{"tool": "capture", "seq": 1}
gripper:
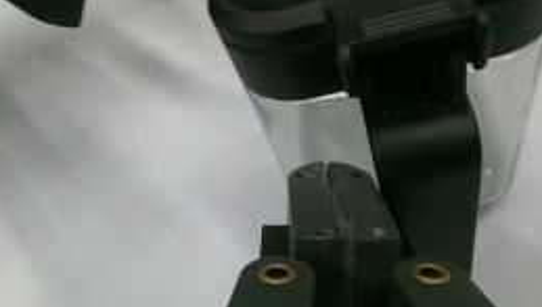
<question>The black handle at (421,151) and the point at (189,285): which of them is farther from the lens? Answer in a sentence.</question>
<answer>I think the point at (189,285).</answer>
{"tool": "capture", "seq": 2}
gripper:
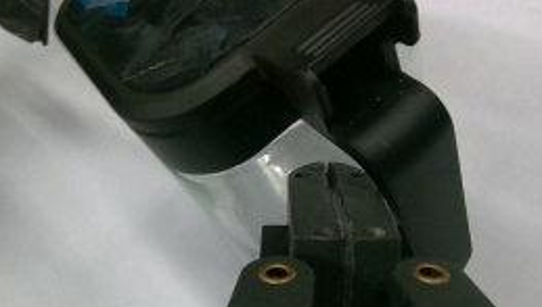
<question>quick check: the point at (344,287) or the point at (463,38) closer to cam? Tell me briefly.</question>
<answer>the point at (344,287)</answer>
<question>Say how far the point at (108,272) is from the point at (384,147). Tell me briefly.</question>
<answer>Around 5.5 inches.</answer>
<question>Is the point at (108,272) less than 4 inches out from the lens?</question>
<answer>No.</answer>
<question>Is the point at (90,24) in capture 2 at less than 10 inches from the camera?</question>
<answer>Yes.</answer>
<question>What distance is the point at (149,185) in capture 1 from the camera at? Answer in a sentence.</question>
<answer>It's 7.5 inches away.</answer>
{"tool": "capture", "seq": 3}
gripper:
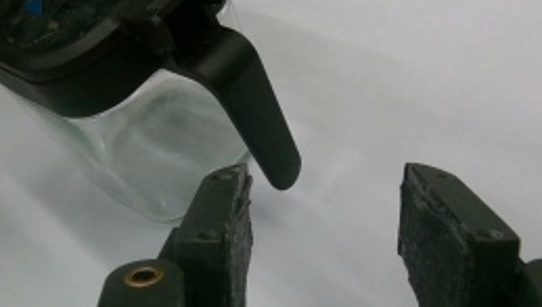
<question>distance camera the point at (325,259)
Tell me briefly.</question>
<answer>6.5 inches.</answer>
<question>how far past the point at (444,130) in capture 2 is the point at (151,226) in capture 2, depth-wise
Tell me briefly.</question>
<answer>Looks like 4.2 inches.</answer>
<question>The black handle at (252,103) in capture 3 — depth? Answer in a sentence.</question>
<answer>The camera is 5.7 inches from the black handle at (252,103) in capture 3.</answer>
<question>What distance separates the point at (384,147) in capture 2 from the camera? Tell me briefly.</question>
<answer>2.9 inches.</answer>
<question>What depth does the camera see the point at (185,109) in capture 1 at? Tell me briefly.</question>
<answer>About 8.4 inches.</answer>
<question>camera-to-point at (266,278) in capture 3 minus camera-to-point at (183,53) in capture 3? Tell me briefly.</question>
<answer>Something like 1.2 inches.</answer>
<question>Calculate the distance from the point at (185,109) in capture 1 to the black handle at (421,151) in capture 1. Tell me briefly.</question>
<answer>Close to 6.0 inches.</answer>
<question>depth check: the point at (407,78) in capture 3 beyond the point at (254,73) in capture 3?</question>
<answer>Yes.</answer>
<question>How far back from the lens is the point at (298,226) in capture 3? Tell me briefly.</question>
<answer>Estimated at 6.9 inches.</answer>
